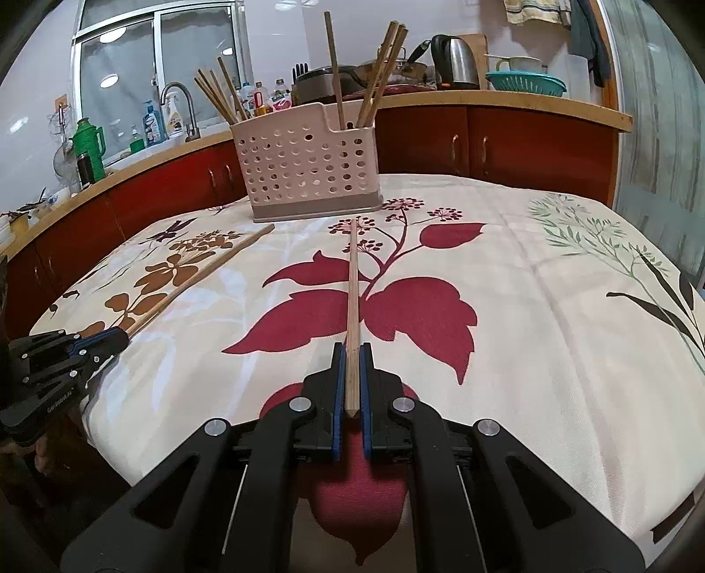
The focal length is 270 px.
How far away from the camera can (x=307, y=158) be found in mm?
304

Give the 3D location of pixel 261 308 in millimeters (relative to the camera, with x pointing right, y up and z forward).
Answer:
(-68, -18, 193)

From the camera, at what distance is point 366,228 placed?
291mm

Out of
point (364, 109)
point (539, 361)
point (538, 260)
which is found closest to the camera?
point (539, 361)

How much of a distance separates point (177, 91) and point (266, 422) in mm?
1695

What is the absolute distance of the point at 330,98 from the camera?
3.243 ft

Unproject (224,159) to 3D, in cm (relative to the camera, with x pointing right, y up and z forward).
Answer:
(-46.2, 44.7, 82.1)

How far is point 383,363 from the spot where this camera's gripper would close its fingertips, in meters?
0.019

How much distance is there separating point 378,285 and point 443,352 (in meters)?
0.076

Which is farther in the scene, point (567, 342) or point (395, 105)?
point (395, 105)

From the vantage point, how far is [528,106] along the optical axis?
0.410 m

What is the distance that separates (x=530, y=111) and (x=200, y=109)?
164.1 centimetres

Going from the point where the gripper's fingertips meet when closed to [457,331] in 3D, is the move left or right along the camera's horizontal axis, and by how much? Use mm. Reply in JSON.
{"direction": "right", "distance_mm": 60}

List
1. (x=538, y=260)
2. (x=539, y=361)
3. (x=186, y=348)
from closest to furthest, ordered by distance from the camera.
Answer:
(x=539, y=361) < (x=186, y=348) < (x=538, y=260)

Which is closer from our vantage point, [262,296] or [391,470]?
[391,470]

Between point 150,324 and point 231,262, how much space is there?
0.110 meters

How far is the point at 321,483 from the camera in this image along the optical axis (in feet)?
0.289

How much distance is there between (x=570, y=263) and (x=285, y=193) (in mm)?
337

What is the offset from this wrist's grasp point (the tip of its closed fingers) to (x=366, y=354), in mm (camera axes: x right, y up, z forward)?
(5, 7, -17)

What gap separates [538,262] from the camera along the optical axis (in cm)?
19.7

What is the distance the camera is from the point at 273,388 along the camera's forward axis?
13.4 centimetres

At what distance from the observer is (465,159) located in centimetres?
60.7

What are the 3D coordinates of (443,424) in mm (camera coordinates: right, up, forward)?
(26, -41, 68)

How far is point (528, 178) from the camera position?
519mm

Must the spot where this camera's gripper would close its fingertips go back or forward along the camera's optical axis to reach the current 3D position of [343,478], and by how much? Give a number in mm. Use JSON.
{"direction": "back", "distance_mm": 40}

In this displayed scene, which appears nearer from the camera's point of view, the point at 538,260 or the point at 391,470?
the point at 391,470

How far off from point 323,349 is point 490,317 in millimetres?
105
